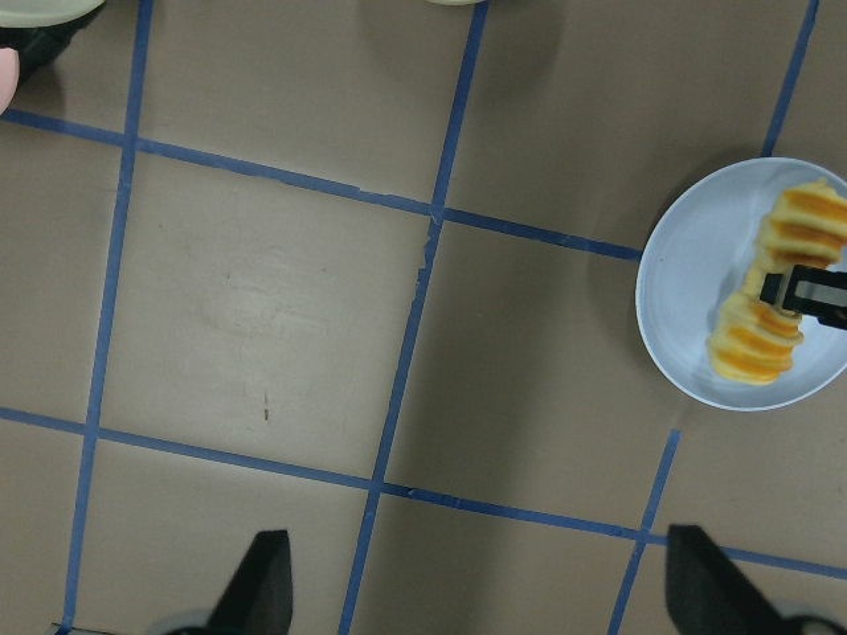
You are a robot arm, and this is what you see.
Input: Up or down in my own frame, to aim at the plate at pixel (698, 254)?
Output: up
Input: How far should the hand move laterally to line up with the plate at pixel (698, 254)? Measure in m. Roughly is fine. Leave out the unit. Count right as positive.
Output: 0.20
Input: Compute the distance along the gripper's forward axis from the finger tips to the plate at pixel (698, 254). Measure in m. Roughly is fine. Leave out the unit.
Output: 0.35
